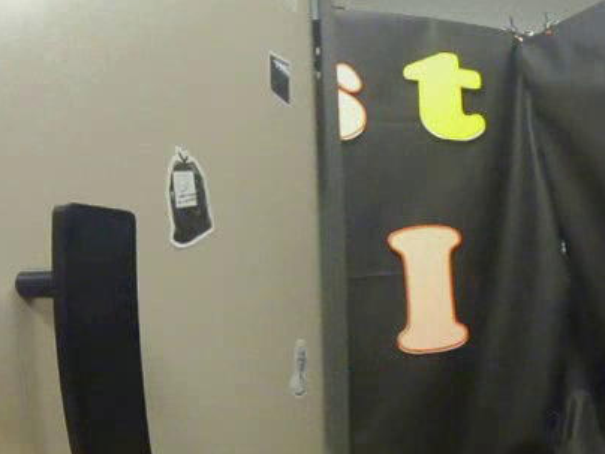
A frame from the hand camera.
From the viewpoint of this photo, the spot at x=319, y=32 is 46.1 centimeters away.
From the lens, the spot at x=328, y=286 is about 41.8 centimeters away.
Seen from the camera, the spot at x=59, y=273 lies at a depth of 12.2 centimeters.
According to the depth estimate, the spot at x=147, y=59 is 20.2 centimeters from the camera.
